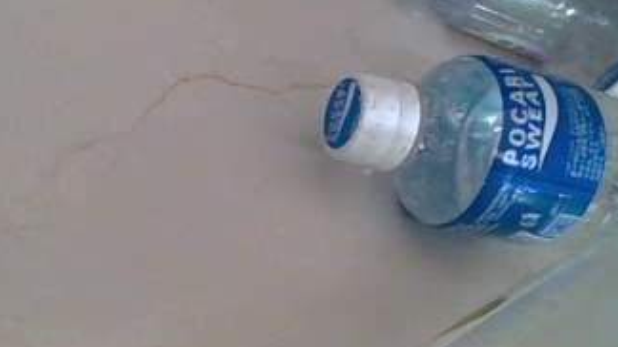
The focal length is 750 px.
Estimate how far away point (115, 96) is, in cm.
25.3
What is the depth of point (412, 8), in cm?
34.2
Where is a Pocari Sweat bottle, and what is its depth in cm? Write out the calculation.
Pixel: (494, 149)
Endpoints: (512, 237), (539, 75)
Span in pixels = √((539 - 512)² + (237 - 75)²) = 164 px
Actual span ≈ 5.6 cm
Distance = focal length × actual span / span in pixels = 750 × 5.6 / 164 = 25.6 cm
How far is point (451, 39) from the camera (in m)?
0.34
